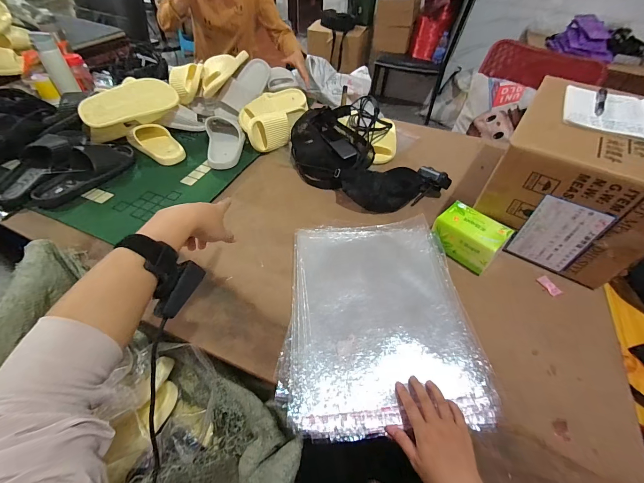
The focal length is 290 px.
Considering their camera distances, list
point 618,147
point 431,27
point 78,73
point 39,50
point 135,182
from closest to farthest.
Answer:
point 618,147 → point 135,182 → point 39,50 → point 78,73 → point 431,27

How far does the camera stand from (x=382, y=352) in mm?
505

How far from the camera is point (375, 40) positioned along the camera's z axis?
2.03 metres

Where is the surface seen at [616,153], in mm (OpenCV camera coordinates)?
(490, -146, 491)

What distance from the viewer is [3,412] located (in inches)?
7.52

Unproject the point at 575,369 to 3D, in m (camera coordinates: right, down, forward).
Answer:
(0.424, 0.214, 0.492)

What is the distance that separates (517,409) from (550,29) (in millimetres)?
2107

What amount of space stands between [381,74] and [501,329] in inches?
88.30

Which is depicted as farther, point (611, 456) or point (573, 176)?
point (573, 176)

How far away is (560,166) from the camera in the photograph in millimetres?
495

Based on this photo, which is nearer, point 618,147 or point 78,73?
point 618,147

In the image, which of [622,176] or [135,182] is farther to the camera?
[135,182]

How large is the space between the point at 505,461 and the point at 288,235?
53.5cm

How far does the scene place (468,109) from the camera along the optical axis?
4.081 ft

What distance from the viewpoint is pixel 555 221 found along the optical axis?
553 millimetres

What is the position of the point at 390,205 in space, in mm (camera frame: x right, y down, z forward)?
(168, -89, 728)

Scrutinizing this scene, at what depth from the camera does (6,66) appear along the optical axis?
0.95 meters

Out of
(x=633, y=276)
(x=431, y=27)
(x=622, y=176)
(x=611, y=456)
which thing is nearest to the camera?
(x=611, y=456)

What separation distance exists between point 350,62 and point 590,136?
1897mm

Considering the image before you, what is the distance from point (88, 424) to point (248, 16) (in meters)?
1.46

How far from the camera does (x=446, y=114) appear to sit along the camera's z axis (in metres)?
2.05

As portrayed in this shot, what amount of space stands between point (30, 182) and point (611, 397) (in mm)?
1258

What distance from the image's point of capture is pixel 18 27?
104.0 centimetres
